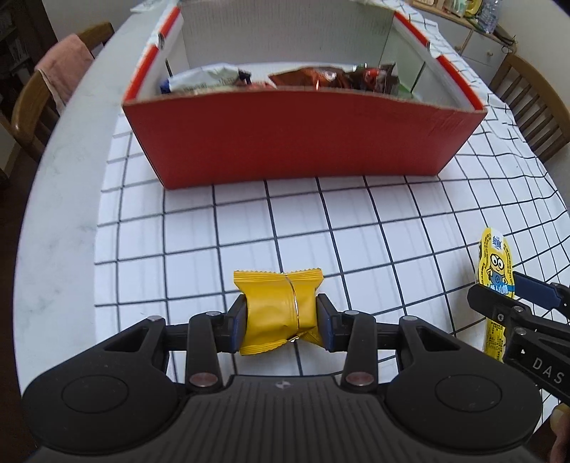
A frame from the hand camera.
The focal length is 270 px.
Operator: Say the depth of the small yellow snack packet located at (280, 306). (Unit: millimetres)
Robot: Maybe 139 millimetres.
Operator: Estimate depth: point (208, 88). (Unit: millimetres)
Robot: It's about 190 millimetres away.
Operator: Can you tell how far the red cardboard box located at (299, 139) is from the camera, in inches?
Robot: 7.3 inches from the camera.
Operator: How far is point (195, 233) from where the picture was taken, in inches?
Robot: Point (195, 233) sits about 8.5 inches away.
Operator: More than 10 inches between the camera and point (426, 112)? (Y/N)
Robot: N
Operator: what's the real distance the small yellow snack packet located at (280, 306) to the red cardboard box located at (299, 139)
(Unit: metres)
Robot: 0.118 metres
